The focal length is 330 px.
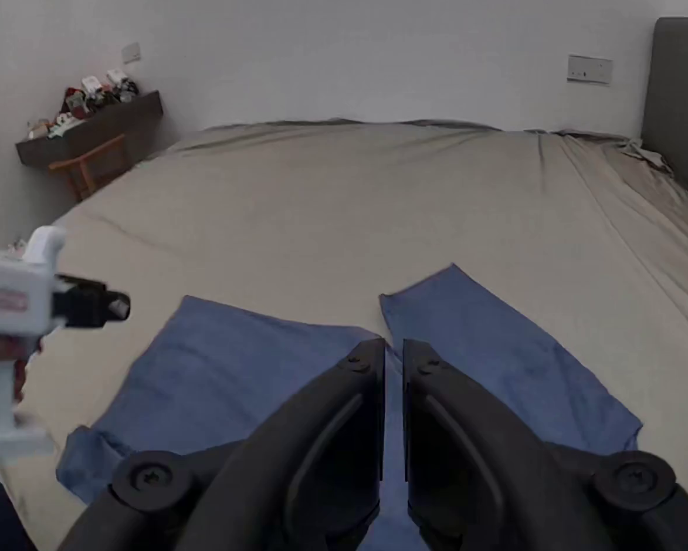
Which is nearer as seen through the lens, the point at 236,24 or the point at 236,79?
the point at 236,24

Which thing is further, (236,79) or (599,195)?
(236,79)

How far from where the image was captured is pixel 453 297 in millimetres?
489

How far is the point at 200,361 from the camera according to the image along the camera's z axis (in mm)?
456

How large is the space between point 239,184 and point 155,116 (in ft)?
3.60

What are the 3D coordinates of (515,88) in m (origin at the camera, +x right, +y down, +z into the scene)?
(0.612, -0.655, 0.951)

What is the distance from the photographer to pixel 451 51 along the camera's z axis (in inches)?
37.08

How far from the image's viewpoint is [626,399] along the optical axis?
0.978ft

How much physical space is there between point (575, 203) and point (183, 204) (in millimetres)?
999

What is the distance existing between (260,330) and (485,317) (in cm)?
32.7

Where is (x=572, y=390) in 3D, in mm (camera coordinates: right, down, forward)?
(268, 156, 334)

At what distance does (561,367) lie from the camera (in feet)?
1.19

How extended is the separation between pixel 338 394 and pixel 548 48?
1.28 metres

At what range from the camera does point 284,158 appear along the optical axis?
3.326 feet

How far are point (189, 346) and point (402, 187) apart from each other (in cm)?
57.7

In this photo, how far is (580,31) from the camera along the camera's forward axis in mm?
717

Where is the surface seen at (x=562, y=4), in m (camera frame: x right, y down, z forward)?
(0.719, -0.880, 0.681)

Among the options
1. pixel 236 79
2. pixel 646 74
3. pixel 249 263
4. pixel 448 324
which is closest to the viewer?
pixel 448 324

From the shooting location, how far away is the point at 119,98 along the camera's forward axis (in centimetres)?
135.3

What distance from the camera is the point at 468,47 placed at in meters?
0.91

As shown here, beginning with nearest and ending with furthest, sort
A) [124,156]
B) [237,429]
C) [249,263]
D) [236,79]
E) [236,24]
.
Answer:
[237,429] → [249,263] → [236,24] → [236,79] → [124,156]

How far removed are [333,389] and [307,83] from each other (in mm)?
1375

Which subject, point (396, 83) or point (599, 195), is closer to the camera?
point (599, 195)
